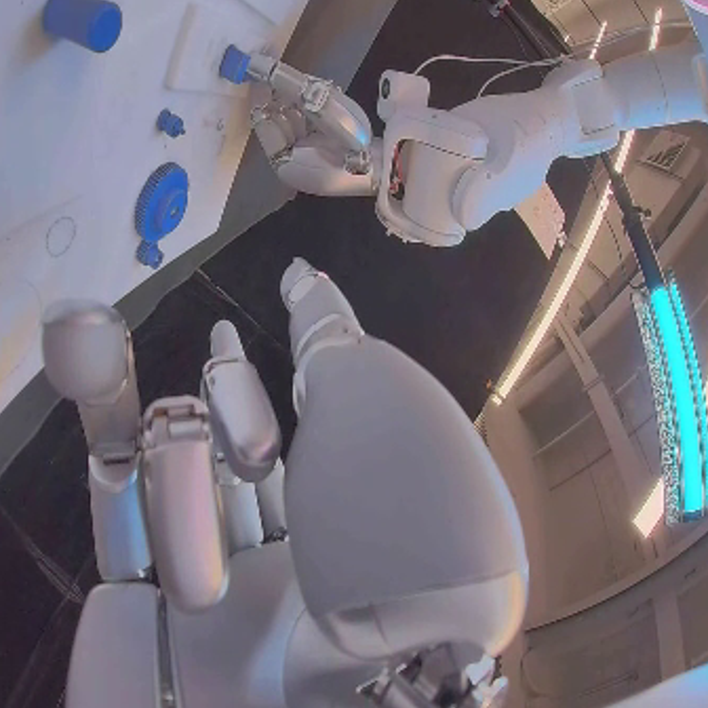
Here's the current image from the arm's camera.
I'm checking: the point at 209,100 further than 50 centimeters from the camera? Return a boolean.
false

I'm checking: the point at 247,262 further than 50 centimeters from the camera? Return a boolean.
true

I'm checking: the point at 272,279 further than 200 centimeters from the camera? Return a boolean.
false

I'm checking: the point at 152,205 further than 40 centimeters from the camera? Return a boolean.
false

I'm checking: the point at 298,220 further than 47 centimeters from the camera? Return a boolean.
true

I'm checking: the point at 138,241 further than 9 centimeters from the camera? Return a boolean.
true

